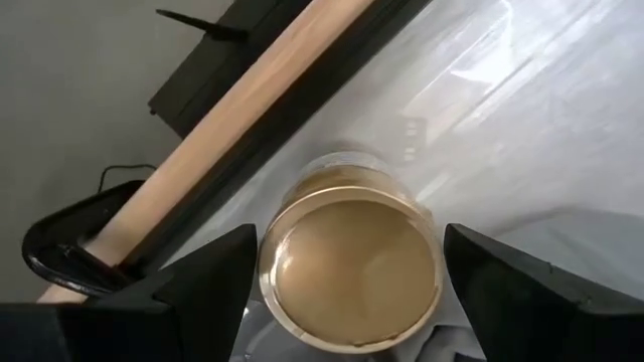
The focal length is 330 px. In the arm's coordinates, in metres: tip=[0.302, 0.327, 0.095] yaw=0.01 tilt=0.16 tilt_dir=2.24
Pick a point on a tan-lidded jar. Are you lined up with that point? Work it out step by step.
Tan-lidded jar: pixel (352, 255)
Going straight down, the gripper lands at: (354, 240)
Offset right in the picture ~ 0.000 m
Offset up in the picture ~ -0.001 m
Picture right, in the arm's axes = (cos(yaw), sin(yaw)) = (cos(0.01), sin(0.01)) = (1.000, 0.010)
Picture up, in the arm's axes = (-sin(yaw), cos(yaw)) = (-0.010, 1.000)
Move = offset right * picture right + offset up * picture up = 0.000 * (1.000, 0.010) + (-0.001) * (-0.010, 1.000) = (0.000, -0.001) m
Target = tip + move = (0.302, 0.327) + (0.000, -0.001) = (0.302, 0.326) m
Distance to move = sqrt(0.000**2 + (-0.001)**2) = 0.001 m
Lined up (within 0.02 m)? 0.001 < 0.02, so yes
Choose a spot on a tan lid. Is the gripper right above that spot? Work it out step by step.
Tan lid: pixel (356, 291)
Going straight down, the gripper lands at: (354, 240)
Offset right in the picture ~ 0.002 m
Offset up in the picture ~ -0.012 m
Picture right, in the arm's axes = (cos(yaw), sin(yaw)) = (cos(0.01), sin(0.01)) = (1.000, 0.010)
Picture up, in the arm's axes = (-sin(yaw), cos(yaw)) = (-0.010, 1.000)
Move = offset right * picture right + offset up * picture up = 0.002 * (1.000, 0.010) + (-0.012) * (-0.010, 1.000) = (0.002, -0.012) m
Target = tip + move = (0.302, 0.327) + (0.002, -0.012) = (0.304, 0.315) m
Distance to move = sqrt(0.002**2 + (-0.012)**2) = 0.012 m
Lined up (within 0.02 m)? 0.012 < 0.02, so yes
